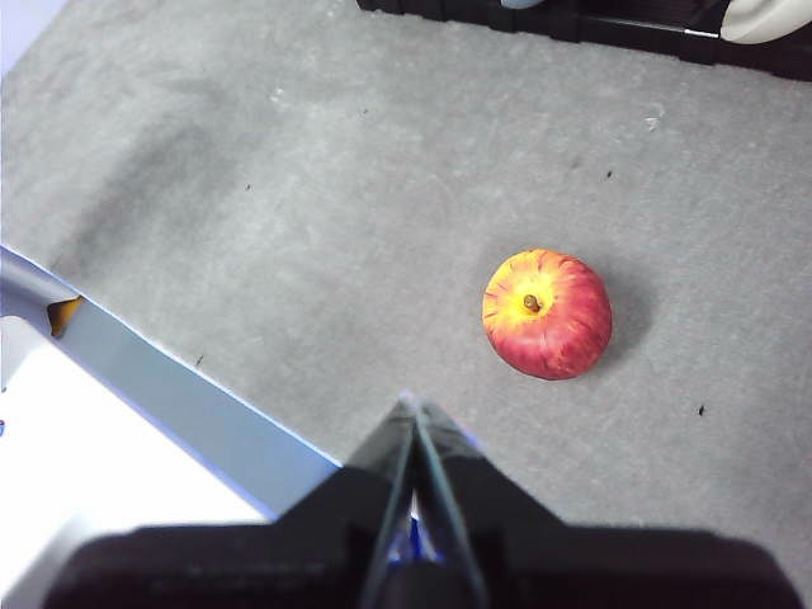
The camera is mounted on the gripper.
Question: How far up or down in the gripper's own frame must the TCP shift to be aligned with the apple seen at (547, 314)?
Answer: down 0.042 metres

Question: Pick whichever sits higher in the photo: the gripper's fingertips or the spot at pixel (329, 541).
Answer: the gripper's fingertips

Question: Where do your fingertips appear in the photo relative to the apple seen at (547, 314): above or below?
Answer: below

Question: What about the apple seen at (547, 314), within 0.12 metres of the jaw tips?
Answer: no

